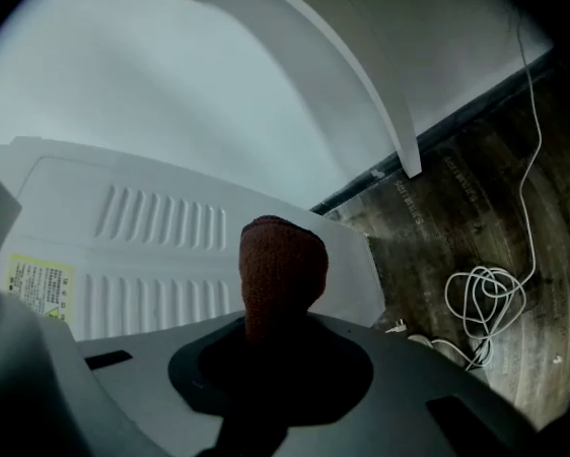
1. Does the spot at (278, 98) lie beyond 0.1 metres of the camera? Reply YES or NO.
YES.
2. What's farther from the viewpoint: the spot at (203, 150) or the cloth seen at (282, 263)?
spot at (203, 150)
